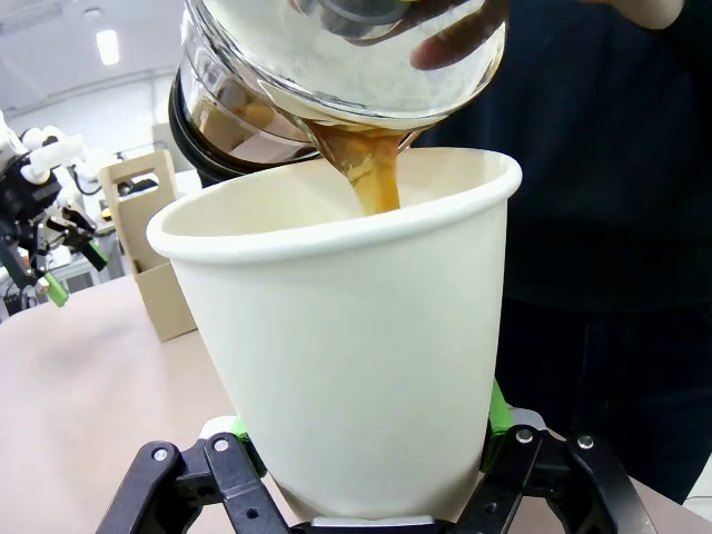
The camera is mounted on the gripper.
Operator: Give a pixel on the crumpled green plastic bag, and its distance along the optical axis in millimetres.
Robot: I can't spot any crumpled green plastic bag.
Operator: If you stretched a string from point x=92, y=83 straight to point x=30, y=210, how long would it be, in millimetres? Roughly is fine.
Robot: 5997 millimetres
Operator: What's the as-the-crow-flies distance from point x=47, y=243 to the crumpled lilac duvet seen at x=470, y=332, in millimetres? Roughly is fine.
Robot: I can't find the crumpled lilac duvet in this picture.
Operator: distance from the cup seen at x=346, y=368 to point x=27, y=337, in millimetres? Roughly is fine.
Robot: 722 millimetres
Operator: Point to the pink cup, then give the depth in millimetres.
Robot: There isn't a pink cup in this view.
